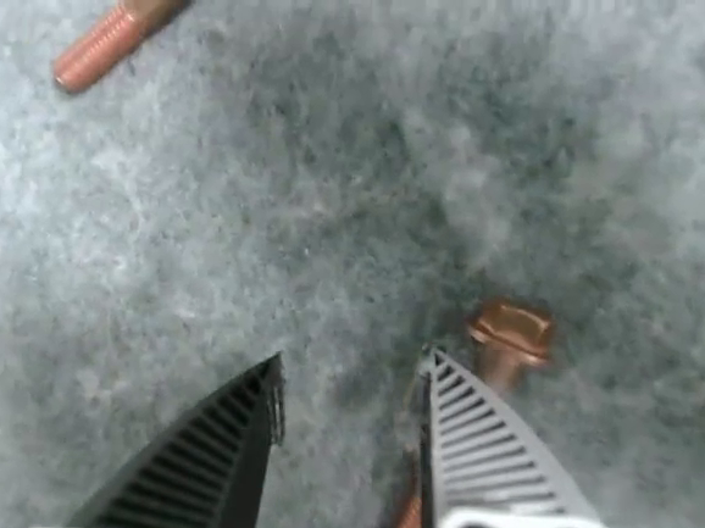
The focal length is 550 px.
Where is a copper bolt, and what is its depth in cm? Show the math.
Location: (514, 332)
Edge pixels: (482, 344), (550, 344)
Size in the image = 550 − 482 = 68 px
Real size ≈ 1.4 cm
Distance from the camera = focal length × real size ÷ size in the image = 550 × 1.4 ÷ 68 = 11.3 cm
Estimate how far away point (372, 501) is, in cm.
13.3
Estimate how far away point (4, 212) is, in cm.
15.8
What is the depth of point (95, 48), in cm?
14.2
